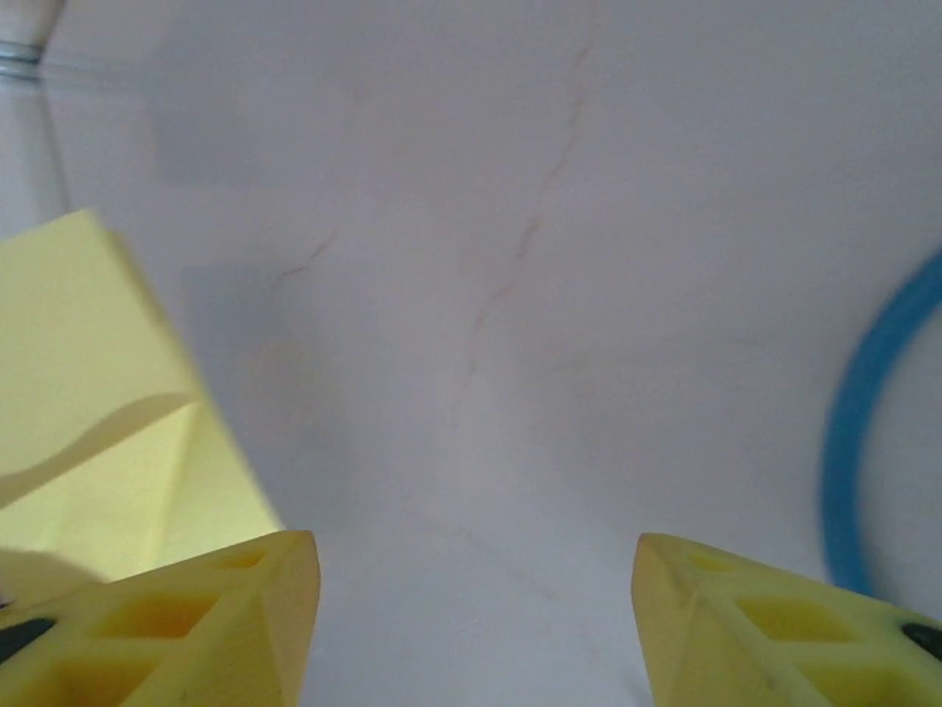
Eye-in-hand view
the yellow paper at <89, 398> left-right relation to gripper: left
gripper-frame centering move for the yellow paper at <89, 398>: 16.3 centimeters to the left / 5.4 centimeters down
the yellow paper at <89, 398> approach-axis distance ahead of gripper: 13.8 centimeters
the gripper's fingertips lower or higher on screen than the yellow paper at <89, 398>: lower
